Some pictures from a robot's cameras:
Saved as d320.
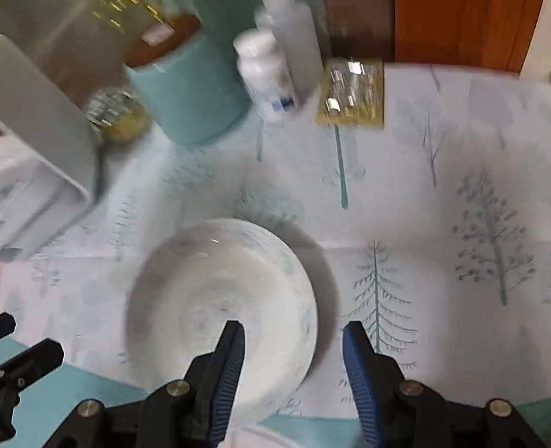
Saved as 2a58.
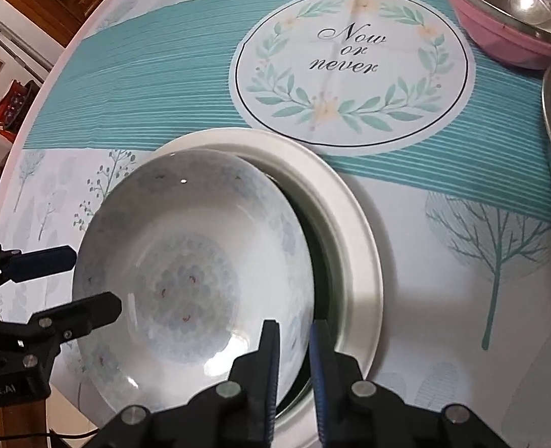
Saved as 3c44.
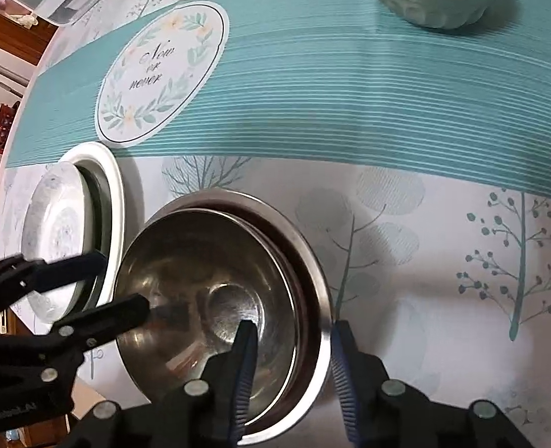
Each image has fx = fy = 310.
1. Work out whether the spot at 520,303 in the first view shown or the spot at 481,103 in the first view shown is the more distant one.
Between the spot at 481,103 in the first view shown and the spot at 520,303 in the first view shown, the one that lies farther from the camera is the spot at 481,103 in the first view shown.
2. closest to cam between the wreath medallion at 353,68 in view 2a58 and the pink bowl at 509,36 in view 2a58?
Comparing how far the wreath medallion at 353,68 in view 2a58 and the pink bowl at 509,36 in view 2a58 are from the camera, the nearer is the pink bowl.
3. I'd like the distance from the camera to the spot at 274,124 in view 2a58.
The spot at 274,124 in view 2a58 has a depth from the camera of 8.5 inches.
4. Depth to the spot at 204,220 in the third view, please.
The distance from the camera to the spot at 204,220 in the third view comes out to 6.0 inches.
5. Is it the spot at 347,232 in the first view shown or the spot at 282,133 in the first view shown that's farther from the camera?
Of the spot at 347,232 in the first view shown and the spot at 282,133 in the first view shown, the one farther from the camera is the spot at 282,133 in the first view shown.
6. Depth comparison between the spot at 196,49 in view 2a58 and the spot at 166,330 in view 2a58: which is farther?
As for the spot at 196,49 in view 2a58 and the spot at 166,330 in view 2a58, the farther away is the spot at 196,49 in view 2a58.
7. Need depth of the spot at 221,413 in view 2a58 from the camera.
The spot at 221,413 in view 2a58 sits 2.6 inches from the camera.
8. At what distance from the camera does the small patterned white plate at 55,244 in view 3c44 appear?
The distance from the camera to the small patterned white plate at 55,244 in view 3c44 is 11.9 inches.
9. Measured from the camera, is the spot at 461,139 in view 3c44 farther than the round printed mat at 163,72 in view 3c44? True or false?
False
